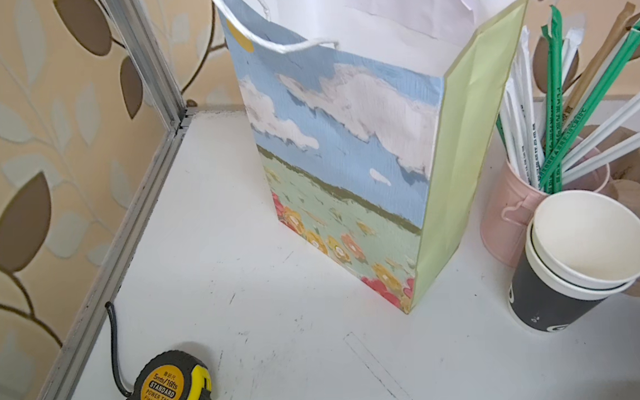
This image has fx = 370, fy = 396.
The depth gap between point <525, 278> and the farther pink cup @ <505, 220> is 5.6 centimeters.
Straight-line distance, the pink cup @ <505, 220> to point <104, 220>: 53.8 centimeters.
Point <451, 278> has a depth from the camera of 41.9 centimeters.
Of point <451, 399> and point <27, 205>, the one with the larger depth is point <27, 205>.
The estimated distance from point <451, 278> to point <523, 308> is 8.7 centimeters.
